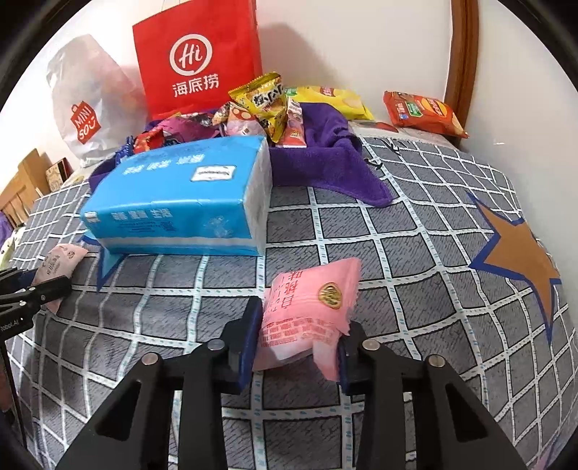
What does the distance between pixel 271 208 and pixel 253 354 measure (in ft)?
0.424

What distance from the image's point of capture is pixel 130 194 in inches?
4.73

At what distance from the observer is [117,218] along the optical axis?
0.397ft

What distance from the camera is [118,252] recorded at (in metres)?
0.157

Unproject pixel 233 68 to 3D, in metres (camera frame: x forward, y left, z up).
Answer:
(0.274, 0.099, 0.297)

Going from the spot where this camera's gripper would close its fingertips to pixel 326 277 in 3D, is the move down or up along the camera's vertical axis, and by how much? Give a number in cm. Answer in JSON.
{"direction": "up", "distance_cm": 2.3}

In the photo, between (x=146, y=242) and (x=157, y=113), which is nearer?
(x=146, y=242)

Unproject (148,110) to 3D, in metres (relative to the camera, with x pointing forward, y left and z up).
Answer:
(0.335, 0.311, 0.290)

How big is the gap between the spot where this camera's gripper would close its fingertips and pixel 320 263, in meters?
0.036

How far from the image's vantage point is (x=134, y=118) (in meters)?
0.317

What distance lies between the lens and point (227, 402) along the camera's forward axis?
0.284 ft

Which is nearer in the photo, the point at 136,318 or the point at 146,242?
the point at 136,318

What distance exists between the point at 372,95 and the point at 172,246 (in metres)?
0.520

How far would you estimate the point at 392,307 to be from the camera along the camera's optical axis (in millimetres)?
124

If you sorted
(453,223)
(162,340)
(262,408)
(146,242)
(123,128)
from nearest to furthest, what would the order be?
(262,408)
(162,340)
(146,242)
(453,223)
(123,128)

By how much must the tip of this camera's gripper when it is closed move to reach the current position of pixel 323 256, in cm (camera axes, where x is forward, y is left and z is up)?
(2.3, -2.0, 2.9)

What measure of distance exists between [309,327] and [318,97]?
1.277 ft

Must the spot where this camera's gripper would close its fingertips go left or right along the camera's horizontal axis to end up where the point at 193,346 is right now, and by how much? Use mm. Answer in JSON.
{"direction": "left", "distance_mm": 59}

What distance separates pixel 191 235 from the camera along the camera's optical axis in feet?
0.441

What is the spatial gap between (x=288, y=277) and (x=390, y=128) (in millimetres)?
378

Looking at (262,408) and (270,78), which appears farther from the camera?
(270,78)

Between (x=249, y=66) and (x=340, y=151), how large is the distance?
10.19 inches

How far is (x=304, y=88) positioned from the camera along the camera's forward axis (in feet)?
1.140

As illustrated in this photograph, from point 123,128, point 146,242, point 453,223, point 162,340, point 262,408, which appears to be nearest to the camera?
point 262,408

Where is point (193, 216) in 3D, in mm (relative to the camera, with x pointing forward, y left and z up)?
(120, 58, 17)

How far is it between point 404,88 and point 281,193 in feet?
1.552

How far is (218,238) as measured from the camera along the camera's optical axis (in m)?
0.136
